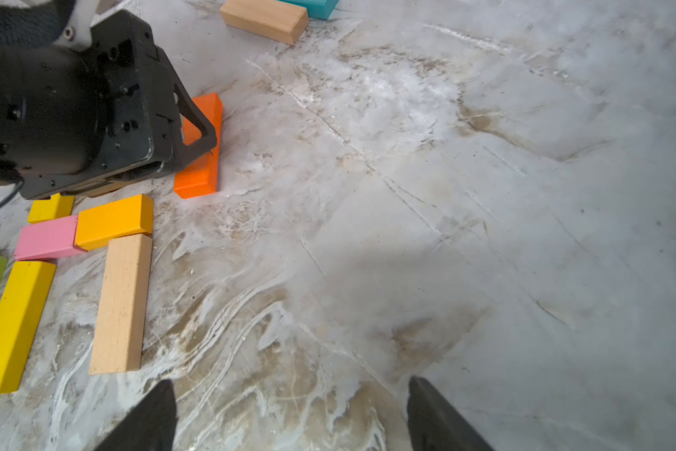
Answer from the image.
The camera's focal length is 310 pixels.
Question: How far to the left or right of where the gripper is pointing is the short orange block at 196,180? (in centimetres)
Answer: Close to 8 centimeters left.

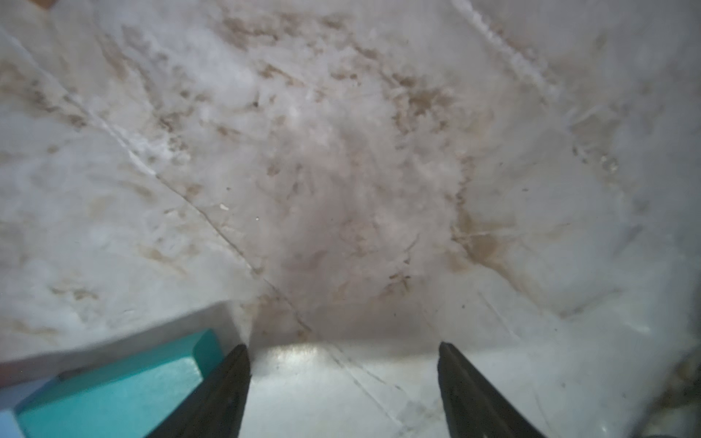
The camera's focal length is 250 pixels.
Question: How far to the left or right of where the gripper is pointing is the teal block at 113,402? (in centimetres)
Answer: Close to 8 centimeters left.

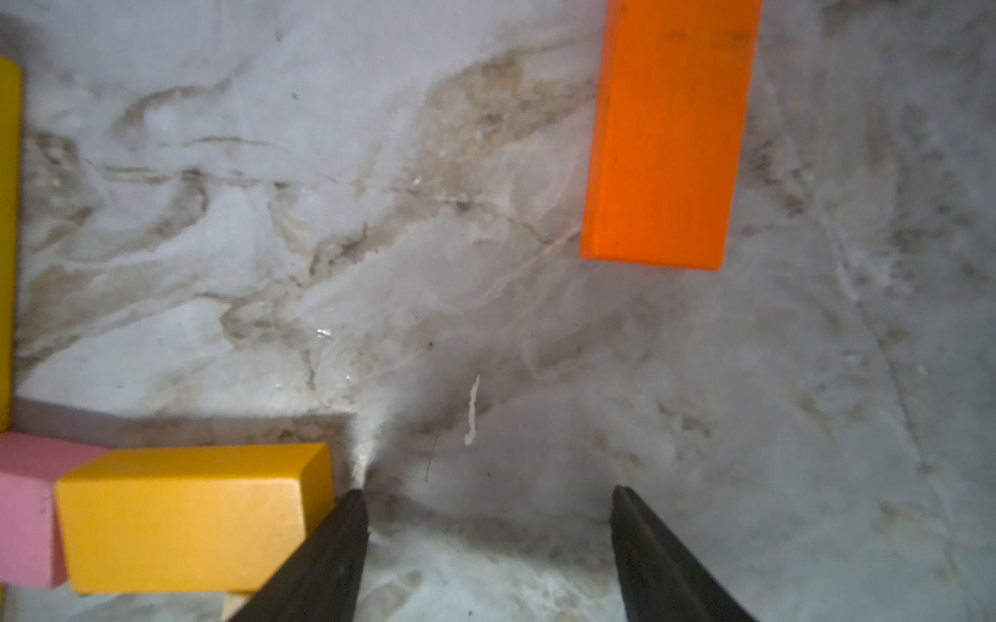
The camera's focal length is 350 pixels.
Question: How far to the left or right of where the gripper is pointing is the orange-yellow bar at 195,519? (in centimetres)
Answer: Close to 7 centimeters left.

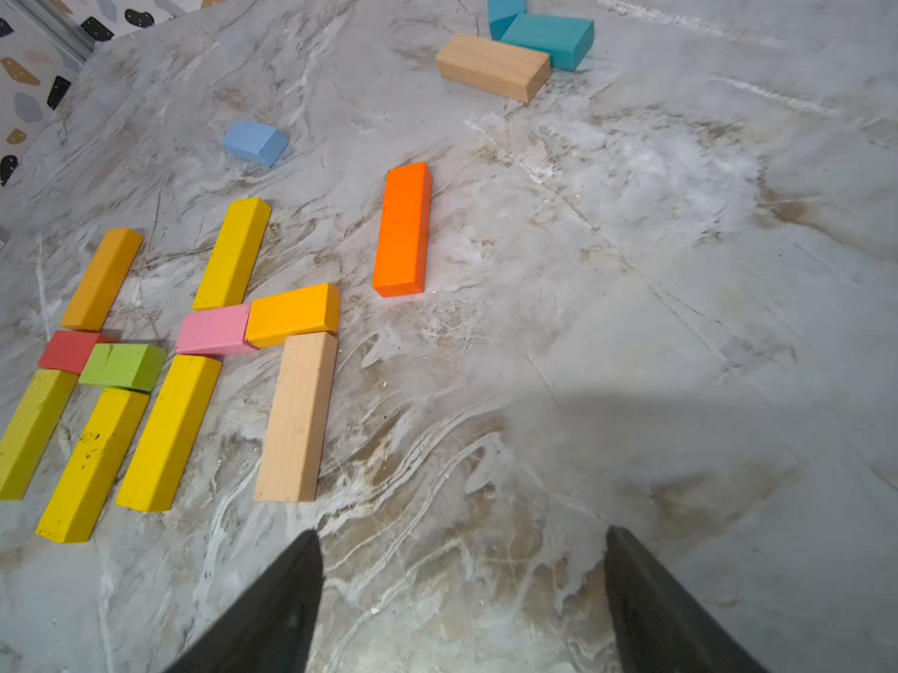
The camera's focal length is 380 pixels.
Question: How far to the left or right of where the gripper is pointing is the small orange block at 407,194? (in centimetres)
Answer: Close to 4 centimeters left.

